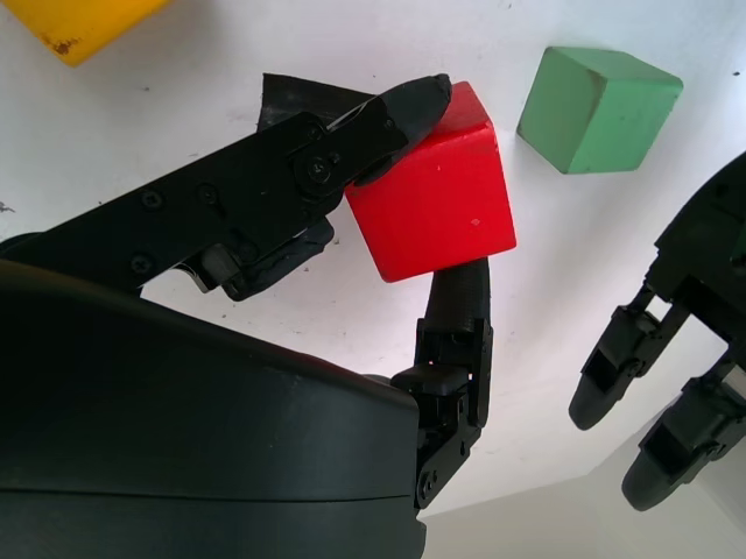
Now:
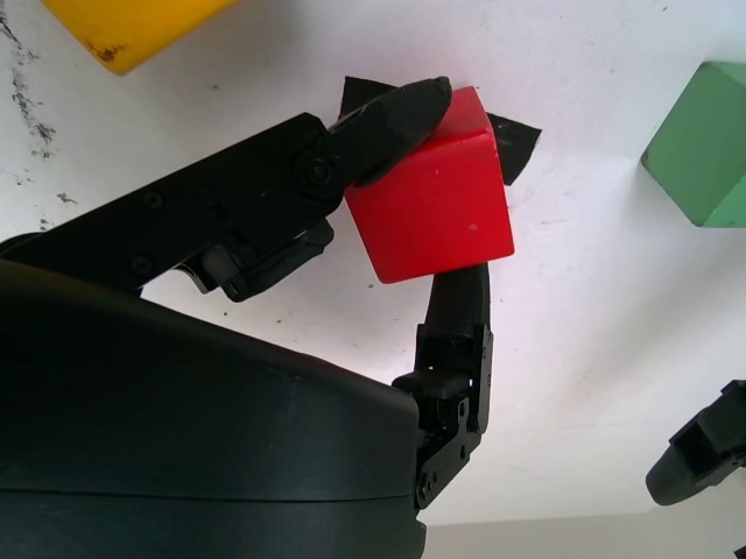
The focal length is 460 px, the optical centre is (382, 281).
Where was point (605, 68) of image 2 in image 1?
[475, 55]
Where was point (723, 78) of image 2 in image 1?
[562, 57]
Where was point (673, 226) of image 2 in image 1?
[554, 187]
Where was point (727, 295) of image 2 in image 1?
[610, 246]
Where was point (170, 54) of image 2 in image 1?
[103, 60]
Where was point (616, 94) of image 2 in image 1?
[487, 76]
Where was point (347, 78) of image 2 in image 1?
[265, 75]
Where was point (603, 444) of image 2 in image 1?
[538, 407]
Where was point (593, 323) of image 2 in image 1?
[507, 285]
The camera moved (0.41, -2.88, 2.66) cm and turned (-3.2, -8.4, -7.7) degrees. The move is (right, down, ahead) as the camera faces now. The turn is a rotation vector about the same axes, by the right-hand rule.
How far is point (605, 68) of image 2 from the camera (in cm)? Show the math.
Same point in image 1: (475, 55)
Lens distortion: small
Corrected for the turn = (475, 55) rotated by (3.2, 8.4, 7.7) degrees = (586, 31)
Parallax in y = 31 − 68 = -37 px
Pixels from centre = 31 − 281 = -250 px
Depth = (focal length × move down − pixels from centre × move ahead) ÷ parallax = (460 × (-2.88) − (-250) × 2.66) ÷ (-37) = (-1324.8 − (-665)) ÷ (-37) = -659.8 ÷ (-37) = 17.8 cm
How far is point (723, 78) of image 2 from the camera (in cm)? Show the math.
Same point in image 1: (562, 57)
Lens distortion: small
Corrected for the turn = (562, 57) rotated by (3.2, 8.4, 7.7) degrees = (686, 39)
Parallax in y = 39 − 78 = -39 px
Pixels from centre = 39 − 281 = -242 px
Depth = (focal length × move down − pixels from centre × move ahead) ÷ parallax = (460 × (-2.88) − (-242) × 2.66) ÷ (-39) = (-1324.8 − (-643.72)) ÷ (-39) = -681.08 ÷ (-39) = 17.5 cm
